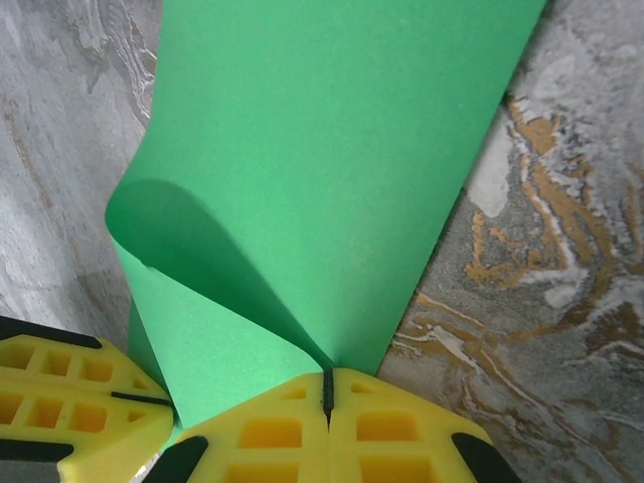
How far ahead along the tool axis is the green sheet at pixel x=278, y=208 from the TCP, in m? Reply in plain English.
Along where the gripper points, the separation between its tips and the green sheet at pixel x=278, y=208 is 0.020 m.
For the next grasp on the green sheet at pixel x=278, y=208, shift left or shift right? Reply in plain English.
Measured against the claw, the green sheet at pixel x=278, y=208 lies left.
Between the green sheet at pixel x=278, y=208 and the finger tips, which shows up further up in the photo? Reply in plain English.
In the photo, the green sheet at pixel x=278, y=208 appears further up.
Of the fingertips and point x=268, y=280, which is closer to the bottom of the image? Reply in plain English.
The fingertips are nearer the bottom of the image than point x=268, y=280.
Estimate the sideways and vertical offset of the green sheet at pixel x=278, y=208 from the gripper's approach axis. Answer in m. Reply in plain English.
In the gripper frame, pointing the fingers straight at the green sheet at pixel x=278, y=208 calls for a shift of 0.012 m left and 0.038 m up.
